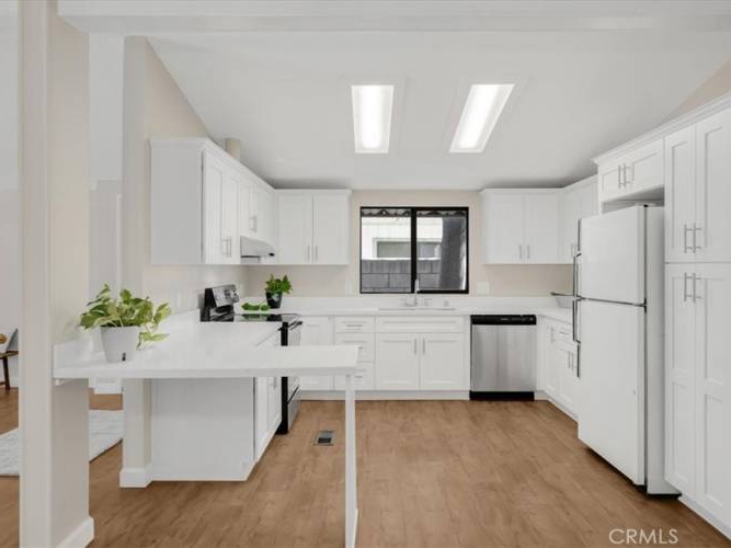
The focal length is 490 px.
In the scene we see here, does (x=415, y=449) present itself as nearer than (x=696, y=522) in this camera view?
No

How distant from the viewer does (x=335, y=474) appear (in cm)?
335

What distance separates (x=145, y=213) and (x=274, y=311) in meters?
2.50

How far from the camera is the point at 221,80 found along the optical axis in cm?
377

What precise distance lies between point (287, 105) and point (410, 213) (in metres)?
2.32

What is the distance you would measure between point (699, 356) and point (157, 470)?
11.0 feet

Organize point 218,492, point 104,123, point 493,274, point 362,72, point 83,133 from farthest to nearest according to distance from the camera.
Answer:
point 493,274 → point 104,123 → point 362,72 → point 218,492 → point 83,133

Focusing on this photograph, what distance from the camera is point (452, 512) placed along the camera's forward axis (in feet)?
9.24

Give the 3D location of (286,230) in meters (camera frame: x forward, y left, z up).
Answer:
(5.62, 0.91, 0.50)

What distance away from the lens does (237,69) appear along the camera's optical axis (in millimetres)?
3660

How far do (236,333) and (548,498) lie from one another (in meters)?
2.31

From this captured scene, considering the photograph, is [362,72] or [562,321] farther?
[562,321]

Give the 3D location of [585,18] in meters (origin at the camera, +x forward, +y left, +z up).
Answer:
(2.29, -1.03, 1.20)

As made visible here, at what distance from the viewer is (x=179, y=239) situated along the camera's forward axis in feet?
10.7

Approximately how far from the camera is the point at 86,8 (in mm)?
2283

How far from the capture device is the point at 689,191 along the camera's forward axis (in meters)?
2.77

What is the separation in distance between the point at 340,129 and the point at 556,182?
2.65 meters

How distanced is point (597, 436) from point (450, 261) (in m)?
2.84

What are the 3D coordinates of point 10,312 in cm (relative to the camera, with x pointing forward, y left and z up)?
(579, 423, -46)

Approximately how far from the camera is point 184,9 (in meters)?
2.31

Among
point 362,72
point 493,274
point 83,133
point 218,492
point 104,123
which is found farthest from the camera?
point 493,274

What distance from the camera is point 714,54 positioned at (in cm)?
355
